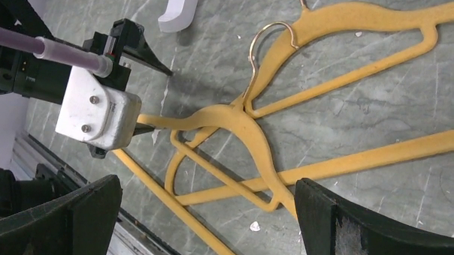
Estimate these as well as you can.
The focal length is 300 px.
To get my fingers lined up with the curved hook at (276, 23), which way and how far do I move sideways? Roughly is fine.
5 cm to the right
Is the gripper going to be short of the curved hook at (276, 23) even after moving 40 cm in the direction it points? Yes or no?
no
